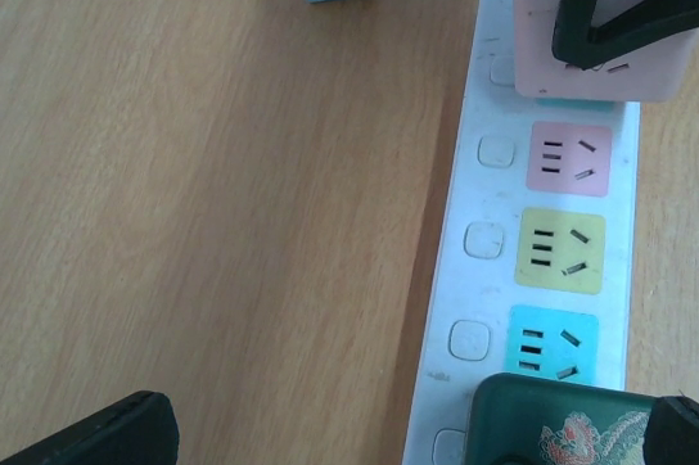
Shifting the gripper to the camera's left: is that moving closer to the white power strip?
No.
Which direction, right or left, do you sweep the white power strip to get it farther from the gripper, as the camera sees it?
Right.
